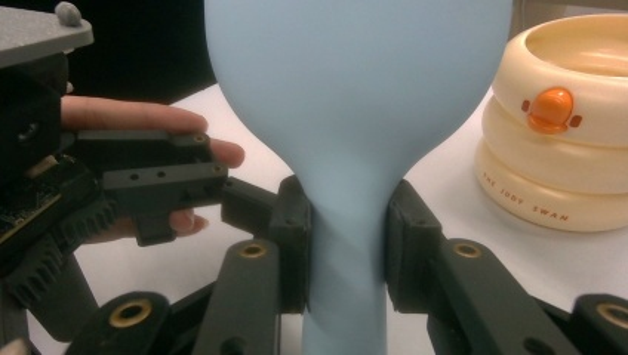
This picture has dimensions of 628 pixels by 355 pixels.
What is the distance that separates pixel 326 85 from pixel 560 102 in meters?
0.14

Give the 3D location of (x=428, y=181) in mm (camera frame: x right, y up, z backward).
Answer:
(89, -3, -250)

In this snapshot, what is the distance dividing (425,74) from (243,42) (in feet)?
0.14

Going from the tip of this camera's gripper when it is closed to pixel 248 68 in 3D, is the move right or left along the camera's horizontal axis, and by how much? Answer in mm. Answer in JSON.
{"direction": "left", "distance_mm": 24}

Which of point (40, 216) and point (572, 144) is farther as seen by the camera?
point (572, 144)

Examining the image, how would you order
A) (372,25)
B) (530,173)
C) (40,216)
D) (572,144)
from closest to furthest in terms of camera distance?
(372,25) → (40,216) → (572,144) → (530,173)

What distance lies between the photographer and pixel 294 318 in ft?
0.62

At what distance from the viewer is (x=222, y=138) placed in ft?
1.12

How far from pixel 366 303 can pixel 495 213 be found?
6.92 inches

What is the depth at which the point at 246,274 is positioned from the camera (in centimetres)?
6.2

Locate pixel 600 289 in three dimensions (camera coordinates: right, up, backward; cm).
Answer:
(15.4, -6.0, -17.2)

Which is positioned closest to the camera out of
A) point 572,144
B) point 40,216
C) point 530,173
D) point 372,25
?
point 372,25

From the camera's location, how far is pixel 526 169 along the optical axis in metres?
0.18

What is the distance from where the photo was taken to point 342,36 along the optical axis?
68 mm

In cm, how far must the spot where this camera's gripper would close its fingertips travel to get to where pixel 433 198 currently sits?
14.7

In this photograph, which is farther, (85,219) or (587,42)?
(587,42)

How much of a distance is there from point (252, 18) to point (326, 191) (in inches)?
1.71

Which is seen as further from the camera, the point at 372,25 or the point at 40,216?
the point at 40,216

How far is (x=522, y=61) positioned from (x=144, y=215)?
0.20m

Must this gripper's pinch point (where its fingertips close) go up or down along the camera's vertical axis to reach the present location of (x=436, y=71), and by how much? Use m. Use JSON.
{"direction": "up", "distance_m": 0.030}

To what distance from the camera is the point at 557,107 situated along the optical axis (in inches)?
5.86

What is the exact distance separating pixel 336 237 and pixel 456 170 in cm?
20.2

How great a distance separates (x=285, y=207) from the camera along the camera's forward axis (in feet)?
0.27

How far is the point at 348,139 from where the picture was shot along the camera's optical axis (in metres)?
0.08

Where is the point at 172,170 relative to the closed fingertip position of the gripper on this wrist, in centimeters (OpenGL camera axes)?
(-6.8, 0.9, -2.2)

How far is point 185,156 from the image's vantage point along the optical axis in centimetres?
15.2

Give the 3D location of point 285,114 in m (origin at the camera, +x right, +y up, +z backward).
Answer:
(-0.007, 0.015, -0.078)
